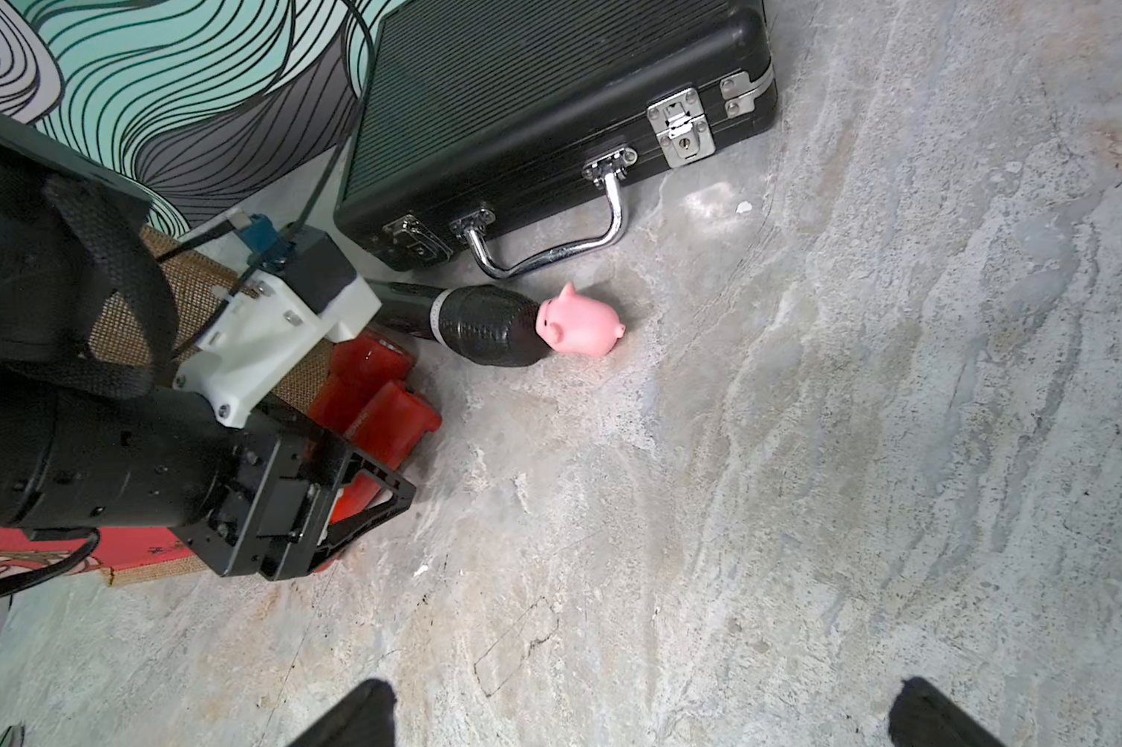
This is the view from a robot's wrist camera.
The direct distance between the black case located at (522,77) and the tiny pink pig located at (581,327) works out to 15.6 centimetres.
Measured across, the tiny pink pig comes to 4.4 centimetres.
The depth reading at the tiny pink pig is 27.0 centimetres.
